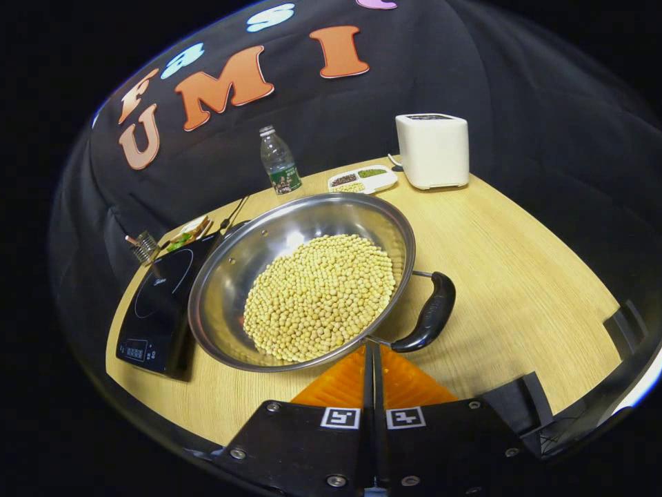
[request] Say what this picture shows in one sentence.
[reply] A gripper is held in front of a metal wok full of pale, round beans on a wooden table.
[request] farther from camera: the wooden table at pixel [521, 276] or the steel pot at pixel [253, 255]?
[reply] The steel pot.
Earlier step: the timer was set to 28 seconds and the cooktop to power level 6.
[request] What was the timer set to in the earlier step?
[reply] 28 seconds
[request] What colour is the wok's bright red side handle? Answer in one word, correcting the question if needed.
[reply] Black
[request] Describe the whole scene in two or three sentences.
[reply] A wide-angle camera looks over a light wooden table holding a metal pan of pale beans, a black cooktop, a plastic bottle, a divided white tray and a white appliance. Dark fabric hangs behind the table with large colourful letters on it. The orange fingers of a gripper reach in from the bottom edge.
